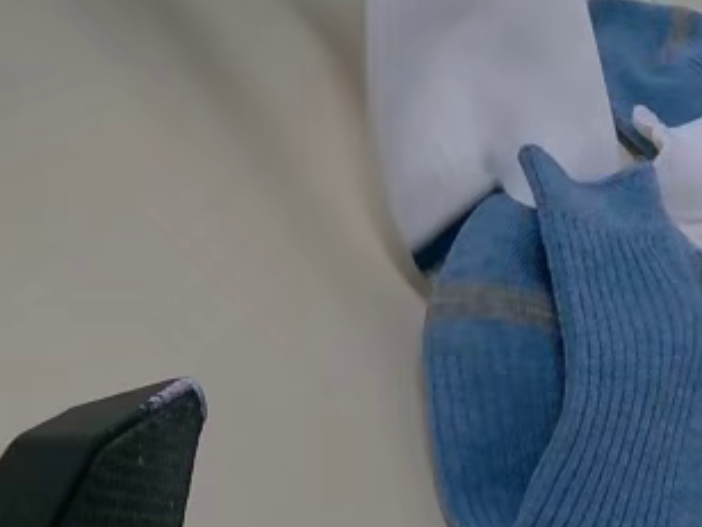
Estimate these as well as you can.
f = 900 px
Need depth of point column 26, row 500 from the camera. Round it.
0.07m.
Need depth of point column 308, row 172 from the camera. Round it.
0.25m.
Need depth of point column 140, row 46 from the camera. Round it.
0.27m.
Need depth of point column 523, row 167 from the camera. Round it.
0.23m.
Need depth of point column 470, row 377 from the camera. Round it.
0.20m.
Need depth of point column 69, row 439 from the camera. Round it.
0.08m.
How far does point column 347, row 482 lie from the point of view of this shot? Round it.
0.19m.
